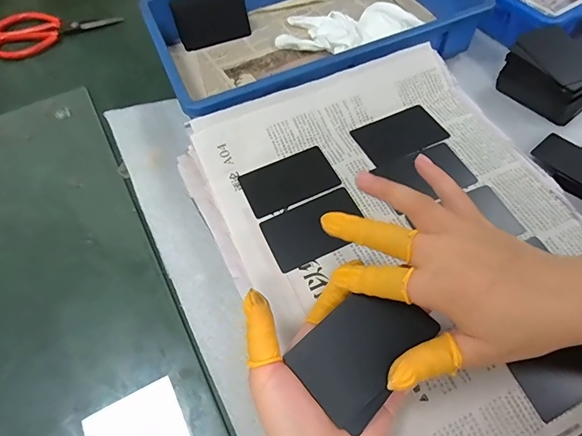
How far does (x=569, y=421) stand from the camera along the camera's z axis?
0.272 meters

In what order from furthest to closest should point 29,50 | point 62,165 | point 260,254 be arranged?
point 29,50 > point 62,165 > point 260,254

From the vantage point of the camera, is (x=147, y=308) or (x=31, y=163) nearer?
(x=147, y=308)

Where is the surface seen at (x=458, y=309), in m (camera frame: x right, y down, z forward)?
(0.094, 0.051, 0.226)

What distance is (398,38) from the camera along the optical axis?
44.2 centimetres

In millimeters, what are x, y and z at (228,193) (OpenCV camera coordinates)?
(-58, -23, 380)

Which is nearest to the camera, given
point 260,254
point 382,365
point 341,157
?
point 382,365

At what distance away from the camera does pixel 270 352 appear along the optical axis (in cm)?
24.6

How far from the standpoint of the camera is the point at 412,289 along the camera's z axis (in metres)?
0.236

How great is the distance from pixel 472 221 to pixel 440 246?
0.032m

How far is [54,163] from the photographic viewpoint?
0.453m

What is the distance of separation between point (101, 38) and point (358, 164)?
1.445ft

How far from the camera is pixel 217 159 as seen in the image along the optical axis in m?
0.387

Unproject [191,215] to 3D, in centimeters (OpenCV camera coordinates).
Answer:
(-10.1, -0.2, 41.6)

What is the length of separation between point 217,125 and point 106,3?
0.520 metres

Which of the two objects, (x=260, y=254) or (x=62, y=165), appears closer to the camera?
(x=260, y=254)

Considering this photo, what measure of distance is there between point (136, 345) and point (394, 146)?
0.976ft

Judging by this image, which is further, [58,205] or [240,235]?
[58,205]

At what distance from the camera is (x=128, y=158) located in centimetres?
43.2

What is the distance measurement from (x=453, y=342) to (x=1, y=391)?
0.342m

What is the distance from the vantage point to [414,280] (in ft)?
0.776

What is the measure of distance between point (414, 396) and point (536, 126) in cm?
33.7

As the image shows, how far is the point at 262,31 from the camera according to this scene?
56.4cm
